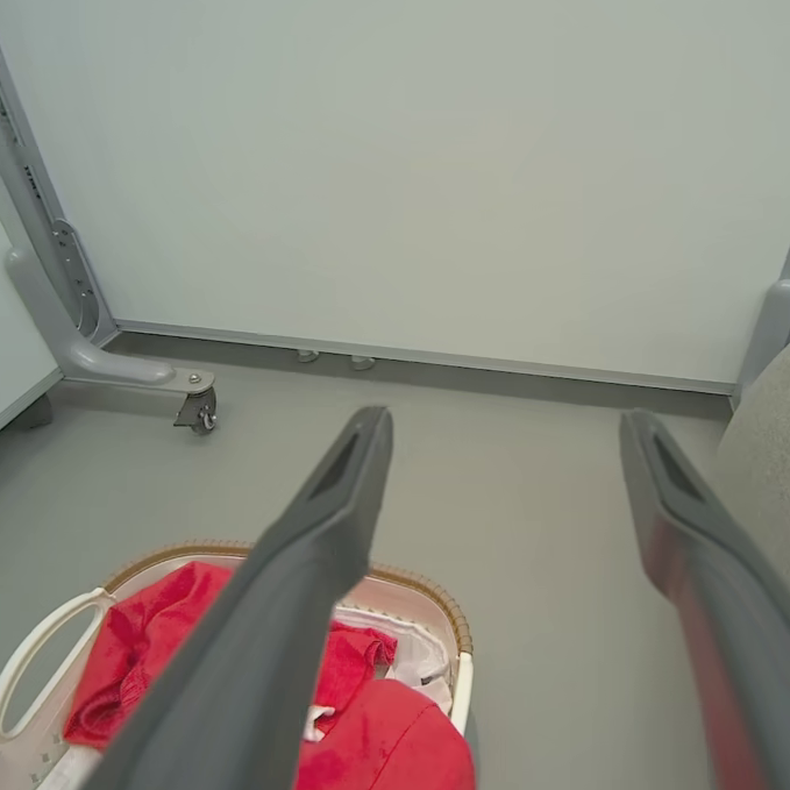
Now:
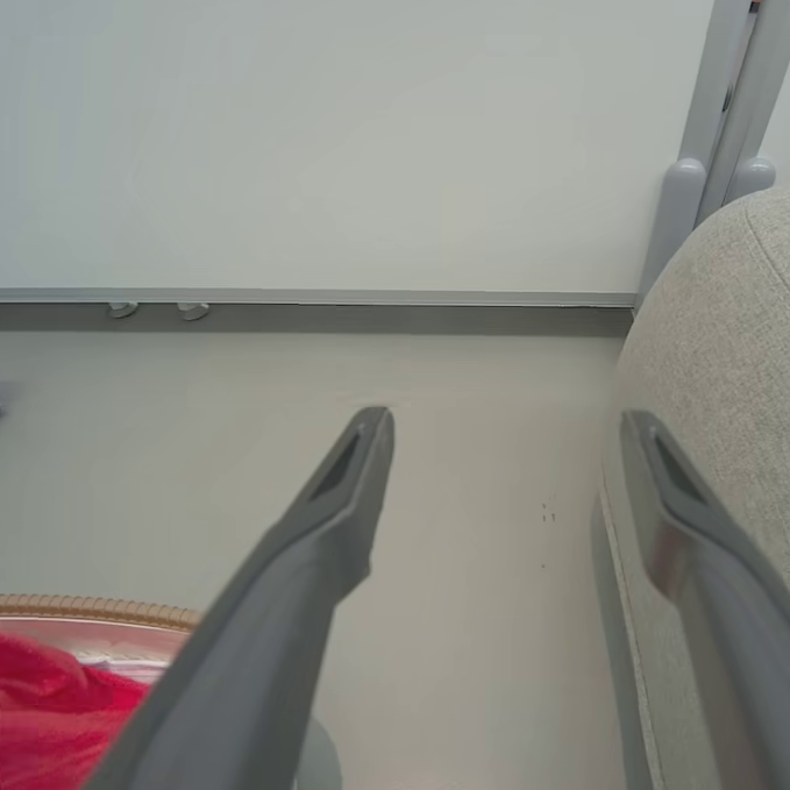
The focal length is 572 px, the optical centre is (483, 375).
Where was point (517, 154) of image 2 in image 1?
[646, 265]
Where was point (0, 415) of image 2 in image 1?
[216, 428]
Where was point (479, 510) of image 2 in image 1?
[592, 548]
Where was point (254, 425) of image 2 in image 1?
[409, 458]
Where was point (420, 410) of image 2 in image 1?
[543, 461]
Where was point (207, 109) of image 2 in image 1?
[416, 216]
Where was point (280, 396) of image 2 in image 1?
[430, 437]
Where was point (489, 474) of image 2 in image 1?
[600, 520]
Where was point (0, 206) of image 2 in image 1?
[245, 270]
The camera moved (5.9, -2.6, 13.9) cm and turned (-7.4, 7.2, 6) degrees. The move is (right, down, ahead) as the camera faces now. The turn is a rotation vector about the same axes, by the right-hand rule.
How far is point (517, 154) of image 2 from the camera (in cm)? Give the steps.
Match in image 1: (646, 265)
Lens distortion: small
Without the rotation = (646, 265) rotated by (7.4, -7.2, -6) degrees = (559, 177)
Shift in x = 559 - 517 = 42 px
Pixels from centre = 559 - 483 = 76 px
Depth = (focal length * move right - pixels from centre * move ahead) / shift = (572 * 5.9 - 76 * 13.9) / 42 = (3374.8 - 1056.4) / 42 = 2318.4 / 42 = 55.2 cm
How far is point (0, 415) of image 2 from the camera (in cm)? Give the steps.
Match in image 1: (216, 428)
Lens distortion: too large to triangulate
Estimated depth ~ 61.1 cm
